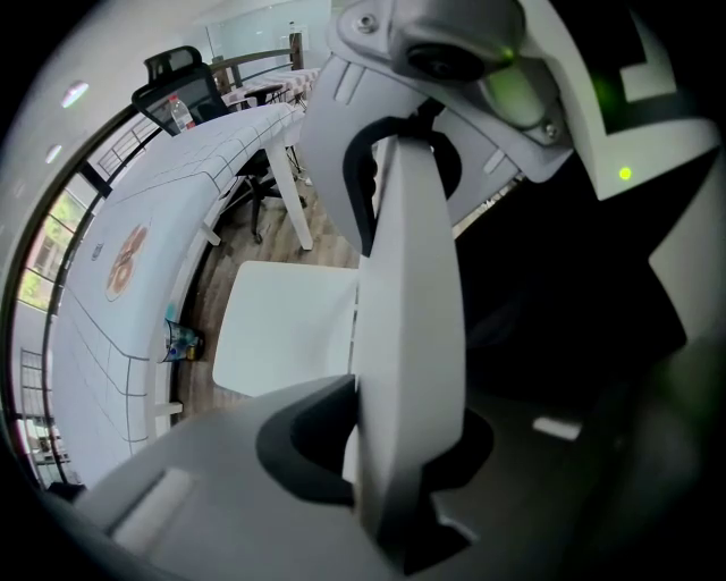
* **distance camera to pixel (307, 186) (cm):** 117.2
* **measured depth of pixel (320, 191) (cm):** 8.1
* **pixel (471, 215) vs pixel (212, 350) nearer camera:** pixel (212, 350)
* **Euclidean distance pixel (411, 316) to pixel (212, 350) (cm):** 116.3
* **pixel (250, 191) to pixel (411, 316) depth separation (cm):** 89.5
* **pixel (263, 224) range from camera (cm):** 103.0
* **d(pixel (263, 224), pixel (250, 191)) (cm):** 26.1
